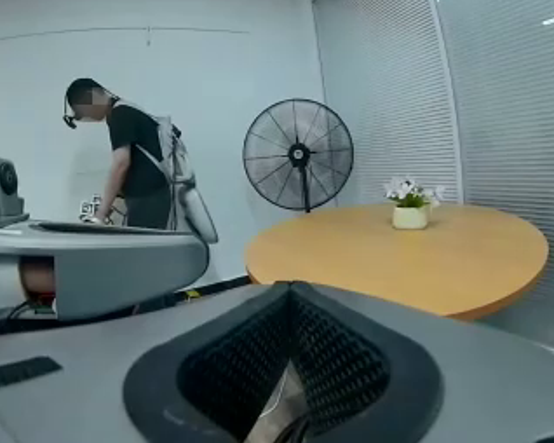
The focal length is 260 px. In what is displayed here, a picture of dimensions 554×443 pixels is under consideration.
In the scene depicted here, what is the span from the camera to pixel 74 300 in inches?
3.30

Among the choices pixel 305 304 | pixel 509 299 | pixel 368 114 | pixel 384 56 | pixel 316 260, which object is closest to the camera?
pixel 305 304

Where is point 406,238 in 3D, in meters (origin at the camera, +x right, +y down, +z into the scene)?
(0.416, 0.067, 0.811)

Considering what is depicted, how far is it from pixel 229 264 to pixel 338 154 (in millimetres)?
1222

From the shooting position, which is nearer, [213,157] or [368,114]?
[368,114]

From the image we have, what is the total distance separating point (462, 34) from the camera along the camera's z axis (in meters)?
0.83

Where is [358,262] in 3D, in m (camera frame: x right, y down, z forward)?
(0.217, 0.116, 0.710)

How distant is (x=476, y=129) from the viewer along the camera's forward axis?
0.95 metres

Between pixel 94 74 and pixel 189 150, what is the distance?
0.91m

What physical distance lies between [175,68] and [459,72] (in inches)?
73.20

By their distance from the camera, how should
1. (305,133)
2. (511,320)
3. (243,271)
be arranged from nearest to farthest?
(511,320), (305,133), (243,271)

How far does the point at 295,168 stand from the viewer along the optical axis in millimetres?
1850

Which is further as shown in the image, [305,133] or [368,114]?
[305,133]

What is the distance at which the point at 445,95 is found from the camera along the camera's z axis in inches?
40.51

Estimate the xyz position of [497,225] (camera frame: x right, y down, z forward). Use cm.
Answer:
(72.3, 5.4, 72.7)

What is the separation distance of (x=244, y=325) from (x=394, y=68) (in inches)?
63.52

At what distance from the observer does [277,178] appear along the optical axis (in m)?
1.86

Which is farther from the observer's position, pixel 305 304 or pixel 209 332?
pixel 305 304

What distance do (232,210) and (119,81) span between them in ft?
4.25

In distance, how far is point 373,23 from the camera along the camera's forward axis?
1.26 m

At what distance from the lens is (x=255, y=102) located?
1.93 metres

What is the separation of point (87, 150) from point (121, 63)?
2.220 ft

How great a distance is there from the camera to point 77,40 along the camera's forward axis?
53.64 inches
